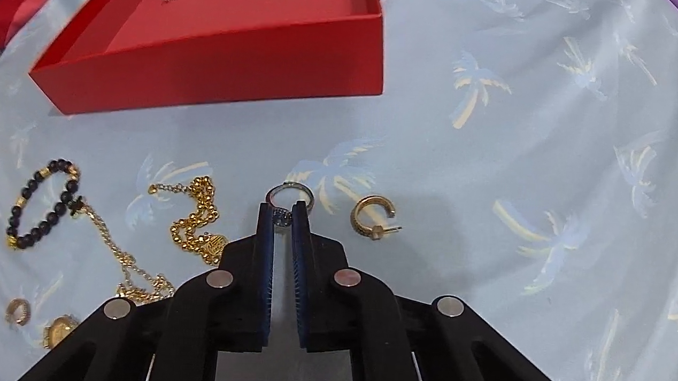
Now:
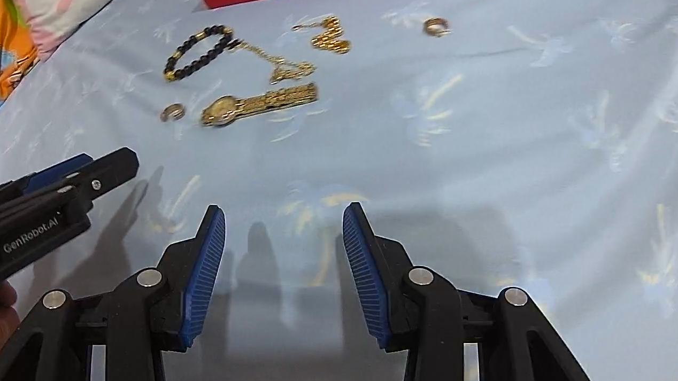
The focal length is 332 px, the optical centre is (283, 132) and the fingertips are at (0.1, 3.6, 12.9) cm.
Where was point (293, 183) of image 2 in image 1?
out of view
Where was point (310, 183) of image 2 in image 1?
out of view
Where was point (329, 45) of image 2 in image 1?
[197, 243]
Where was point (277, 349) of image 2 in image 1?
out of view
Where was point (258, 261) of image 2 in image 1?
out of view
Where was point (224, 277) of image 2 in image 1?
out of view
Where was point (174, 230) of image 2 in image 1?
out of view
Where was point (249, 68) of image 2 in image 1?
[92, 265]
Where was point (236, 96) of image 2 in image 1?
[74, 320]
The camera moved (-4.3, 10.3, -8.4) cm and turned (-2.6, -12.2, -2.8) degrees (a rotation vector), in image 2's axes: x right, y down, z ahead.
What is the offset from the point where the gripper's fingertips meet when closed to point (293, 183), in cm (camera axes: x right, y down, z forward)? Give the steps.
In image 1: out of view, so can't triangulate
Depth by eye: about 16.7 cm
Right of the camera = (x - centre x) * depth / focal length = (293 - 283) * 16.7 / 332 = 0.5 cm
Down from the camera = (y - centre y) * depth / focal length = (183 - 132) * 16.7 / 332 = 2.6 cm
Offset = (right, down, depth) - fingertips = (0.5, 2.6, 16.7) - (0.1, 3.6, 12.9) = (0.4, -1.0, 3.8) cm
Would the fingertips close on that exact spot? no
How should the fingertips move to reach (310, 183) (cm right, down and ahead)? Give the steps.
In image 1: out of view, so can't triangulate
Depth by eye: about 16.4 cm
Right of the camera = (x - centre x) * depth / focal length = (310 - 283) * 16.4 / 332 = 1.3 cm
Down from the camera = (y - centre y) * depth / focal length = (183 - 132) * 16.4 / 332 = 2.5 cm
Offset = (right, down, depth) - fingertips = (1.3, 2.5, 16.4) - (0.1, 3.6, 12.9) = (1.2, -1.1, 3.5) cm
Would the fingertips close on that exact spot? no
